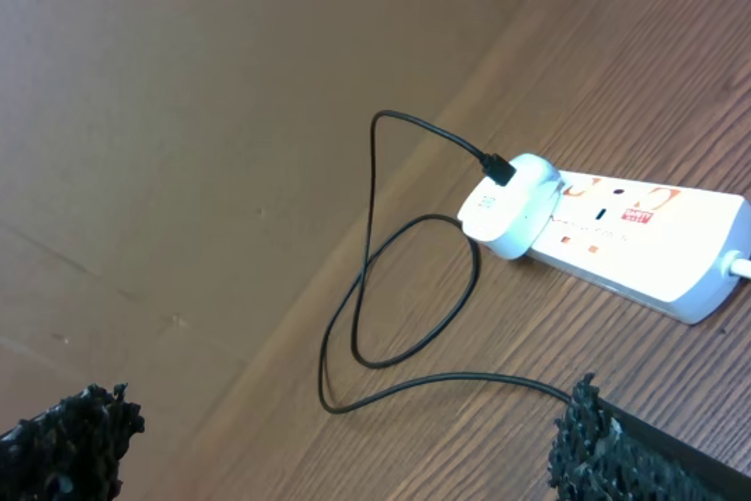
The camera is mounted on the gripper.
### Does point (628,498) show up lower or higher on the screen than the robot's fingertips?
In the photo, point (628,498) appears lower than the robot's fingertips.

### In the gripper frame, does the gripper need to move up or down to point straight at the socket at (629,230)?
Go down.

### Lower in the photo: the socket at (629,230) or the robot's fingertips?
In the photo, the robot's fingertips appear lower than the socket at (629,230).

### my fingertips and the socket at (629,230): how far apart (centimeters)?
22.2 centimeters from the fingertips.

